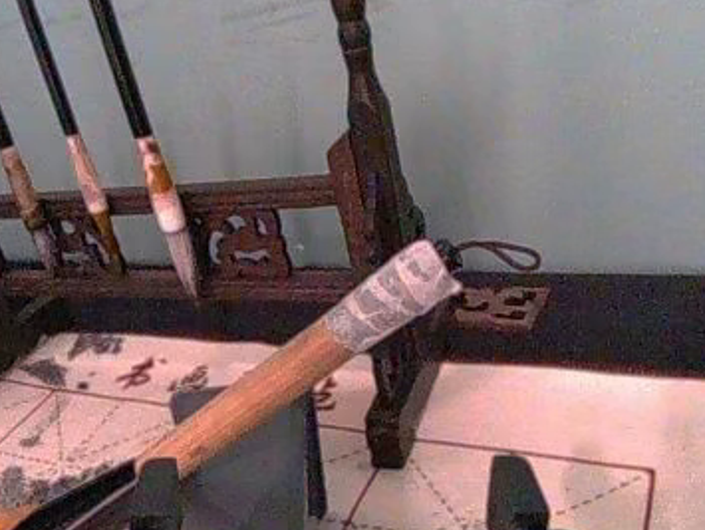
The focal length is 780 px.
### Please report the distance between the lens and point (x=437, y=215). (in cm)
44.1 cm.

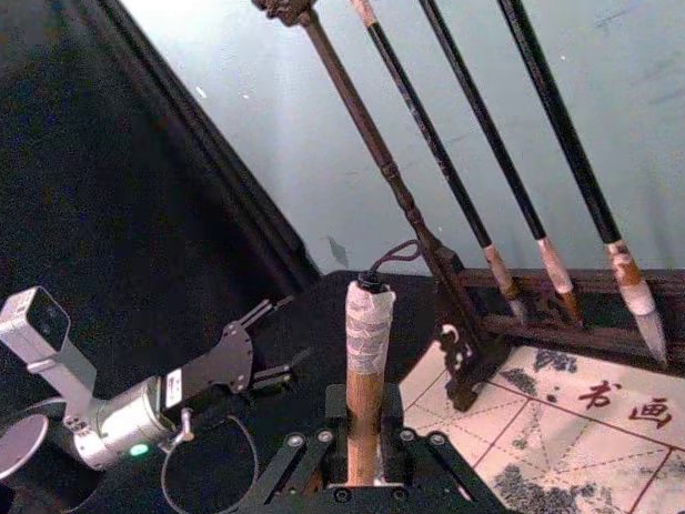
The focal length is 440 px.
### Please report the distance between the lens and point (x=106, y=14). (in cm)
85.8 cm.

